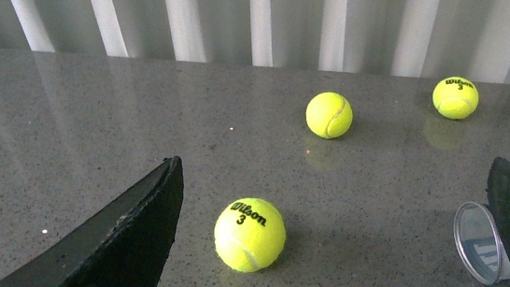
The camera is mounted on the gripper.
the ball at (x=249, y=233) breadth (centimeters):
6.7
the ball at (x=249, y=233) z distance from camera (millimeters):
336
